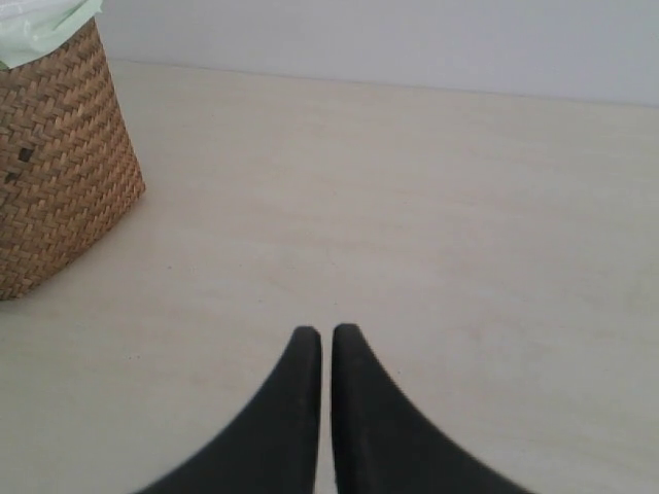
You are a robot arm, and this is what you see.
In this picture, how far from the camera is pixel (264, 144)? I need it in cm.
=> 54.5 cm.
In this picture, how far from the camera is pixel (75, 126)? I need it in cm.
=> 35.2 cm.
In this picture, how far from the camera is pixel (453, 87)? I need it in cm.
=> 64.0 cm.
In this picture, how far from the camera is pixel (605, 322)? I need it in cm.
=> 34.5 cm.
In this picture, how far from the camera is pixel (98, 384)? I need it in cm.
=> 31.5 cm.
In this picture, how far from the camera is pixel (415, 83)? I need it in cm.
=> 65.1 cm.
